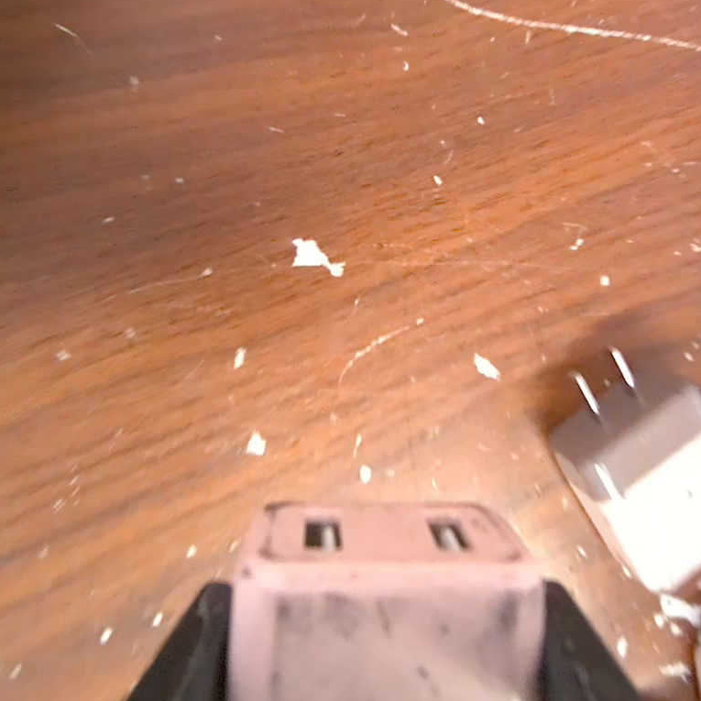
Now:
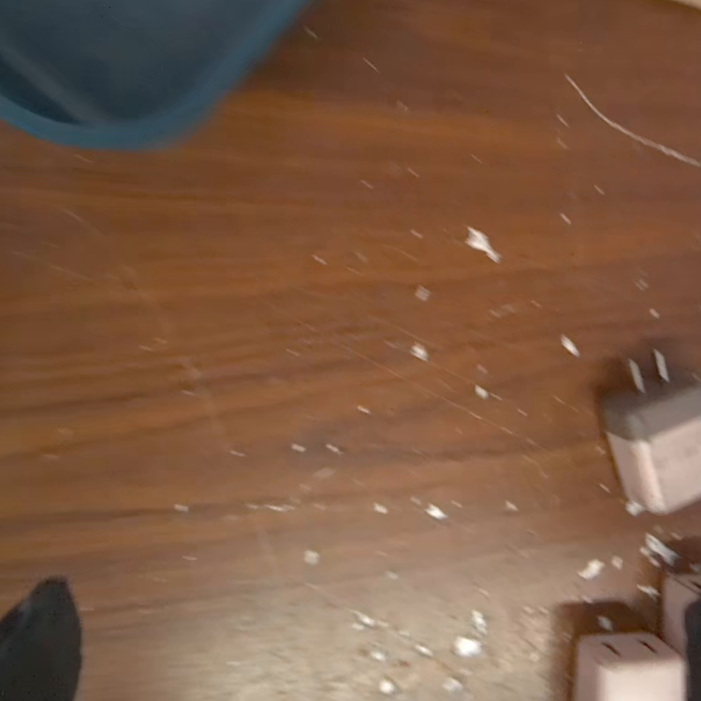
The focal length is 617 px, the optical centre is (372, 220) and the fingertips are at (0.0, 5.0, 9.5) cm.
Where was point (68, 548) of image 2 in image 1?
out of view
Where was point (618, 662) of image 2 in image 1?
out of view
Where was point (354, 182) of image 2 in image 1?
[87, 223]
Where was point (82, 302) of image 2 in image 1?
out of view
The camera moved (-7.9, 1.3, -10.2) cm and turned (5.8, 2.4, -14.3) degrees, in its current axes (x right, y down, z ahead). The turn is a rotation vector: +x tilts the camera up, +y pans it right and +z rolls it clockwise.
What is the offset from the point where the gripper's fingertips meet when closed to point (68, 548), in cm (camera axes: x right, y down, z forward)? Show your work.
Same point in image 1: out of view, so can't triangulate
Depth ~ 24.0 cm
Right of the camera ~ -11.8 cm
Down from the camera ~ 11.9 cm
Offset = (right, down, depth) - fingertips = (-11.8, 11.9, 24.0) - (0.0, 5.0, 9.5) = (-11.8, 6.9, 14.5) cm
If I closed now, would that point be between the fingertips? no
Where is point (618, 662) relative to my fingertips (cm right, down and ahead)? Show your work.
Same point in image 1: out of view, so can't triangulate
Depth ~ 26.2 cm
Right of the camera ~ 10.5 cm
Down from the camera ~ 17.5 cm
Offset = (right, down, depth) - fingertips = (10.5, 17.5, 26.2) - (0.0, 5.0, 9.5) = (10.5, 12.5, 16.7) cm
If I closed now, would that point be between the fingertips? no
